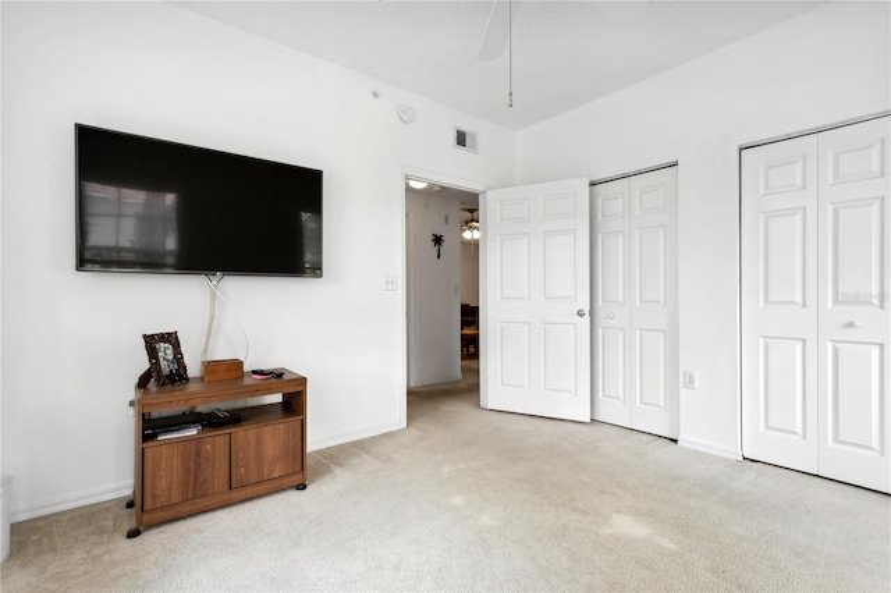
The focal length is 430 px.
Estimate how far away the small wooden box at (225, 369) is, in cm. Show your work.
Endpoints: (201, 371), (244, 369)
Real size ≈ 22.5 cm
Apparent size = √((244 - 201)² + (371 - 369)²) = 43 px
Distance from the camera = focal length · real size / apparent size = 430 · 22.5 / 43 = 225.0 cm
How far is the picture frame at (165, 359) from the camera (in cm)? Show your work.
Endpoints: (160, 332), (170, 385)
Real size ≈ 27.3 cm
Apparent size = √((170 - 160)² + (385 - 332)²) = 54 px
Distance from the camera = focal length · real size / apparent size = 430 · 27.3 / 54 = 217.4 cm
